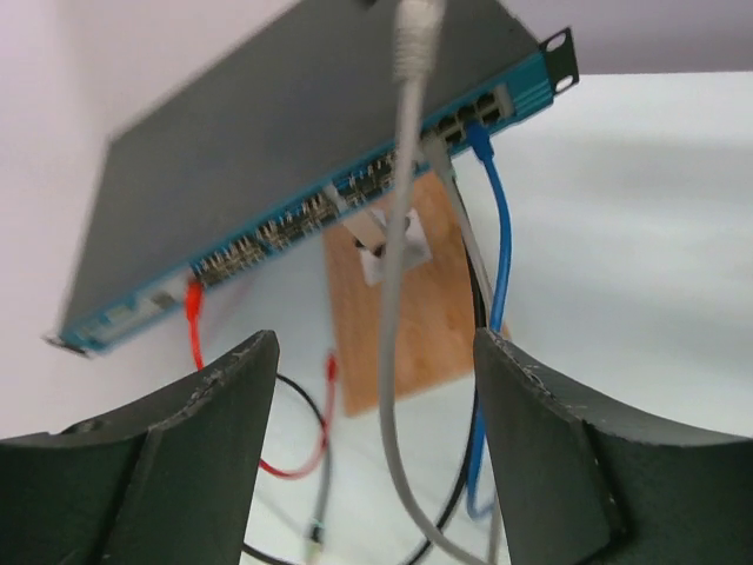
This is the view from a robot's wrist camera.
the switch near <295, 128> L/R of the gripper = left
the switch near <295, 128> along-axis distance ahead of gripper (centimetres) = 25.0
